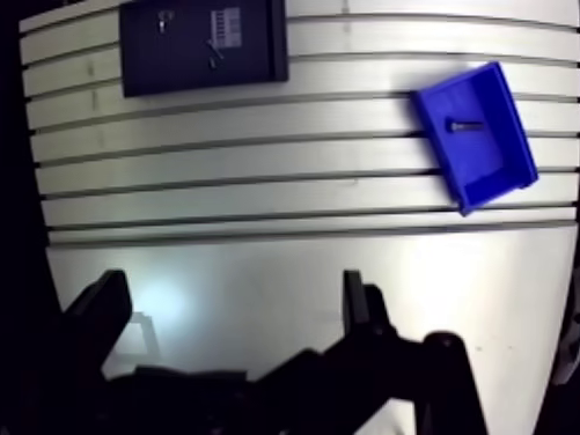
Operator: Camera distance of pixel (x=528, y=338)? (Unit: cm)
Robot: I'd estimate 59.3 cm.
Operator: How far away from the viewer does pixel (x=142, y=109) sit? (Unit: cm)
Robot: It's roughly 55.5 cm from the lens.
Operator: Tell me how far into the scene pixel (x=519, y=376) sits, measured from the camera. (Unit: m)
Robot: Around 0.614 m.
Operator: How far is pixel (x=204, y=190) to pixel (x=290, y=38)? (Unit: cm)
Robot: Estimated: 22.4 cm.
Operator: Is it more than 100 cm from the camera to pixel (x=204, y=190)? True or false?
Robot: false
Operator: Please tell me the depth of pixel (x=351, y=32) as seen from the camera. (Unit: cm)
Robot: It's roughly 50.7 cm from the lens.
